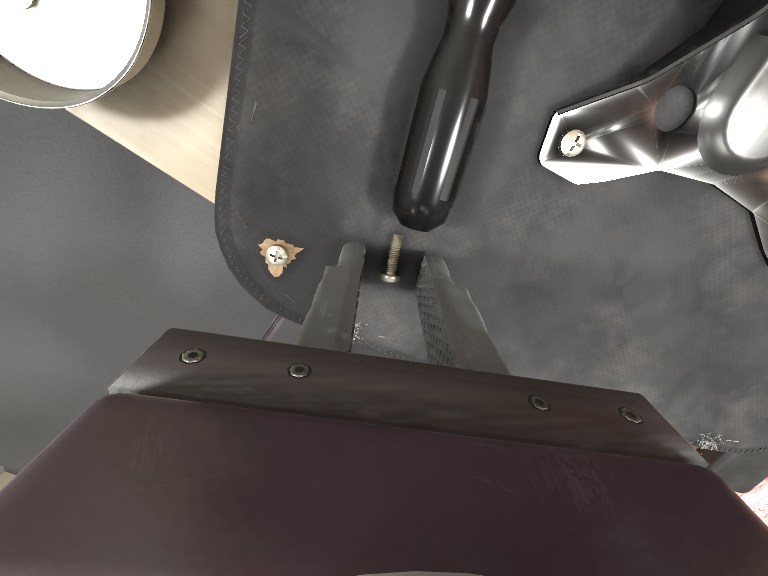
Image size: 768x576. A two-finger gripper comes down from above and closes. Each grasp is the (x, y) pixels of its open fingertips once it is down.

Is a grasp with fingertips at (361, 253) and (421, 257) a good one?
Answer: Yes

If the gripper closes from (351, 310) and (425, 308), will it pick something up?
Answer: No

